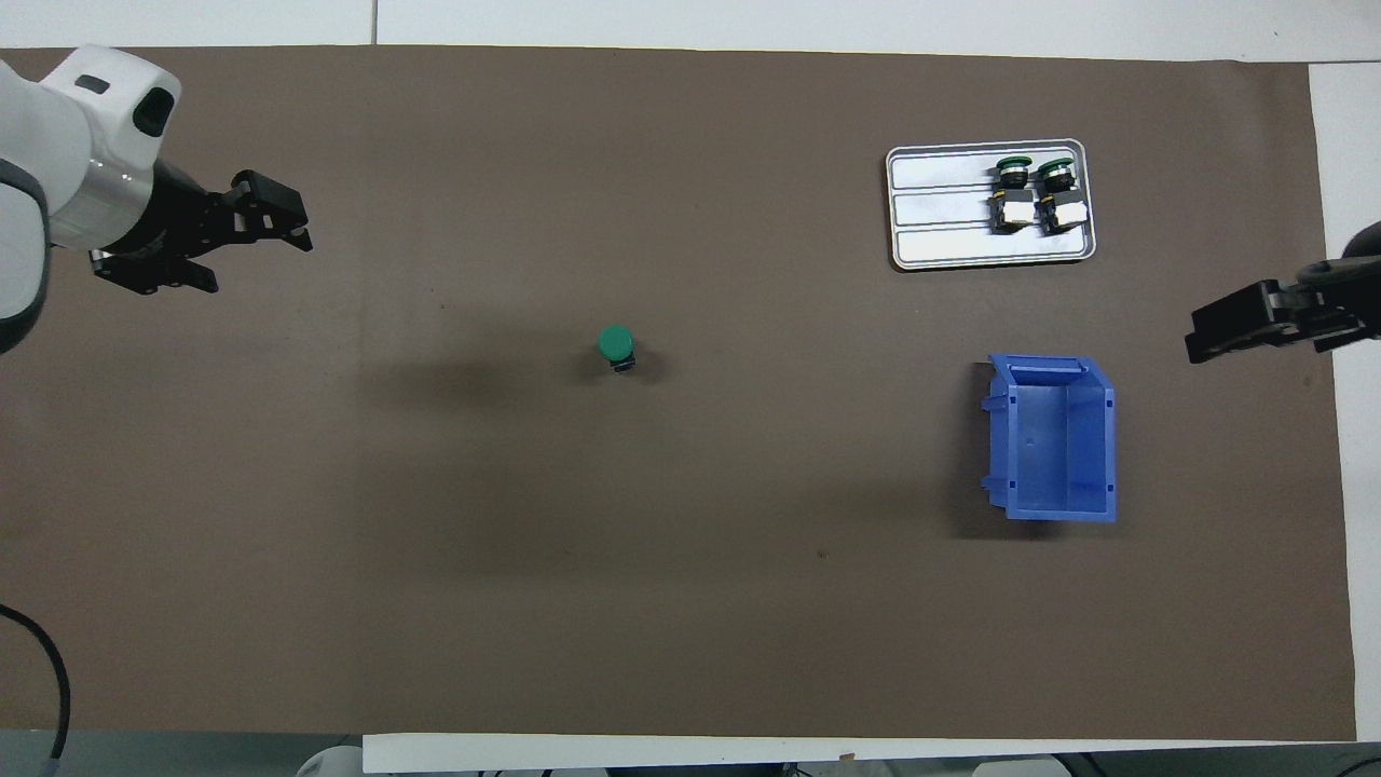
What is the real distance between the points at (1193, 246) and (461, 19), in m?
0.914
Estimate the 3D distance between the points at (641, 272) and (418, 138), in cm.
31.2
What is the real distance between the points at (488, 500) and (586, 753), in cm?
30.1
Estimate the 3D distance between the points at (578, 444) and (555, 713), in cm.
29.8
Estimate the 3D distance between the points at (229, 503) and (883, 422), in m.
0.751
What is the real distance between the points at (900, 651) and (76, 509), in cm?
94.8
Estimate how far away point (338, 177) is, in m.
0.873
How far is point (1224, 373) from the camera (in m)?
0.849
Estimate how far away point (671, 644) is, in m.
0.829
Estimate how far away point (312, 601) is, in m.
0.817
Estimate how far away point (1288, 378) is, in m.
0.851
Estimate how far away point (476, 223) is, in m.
0.876
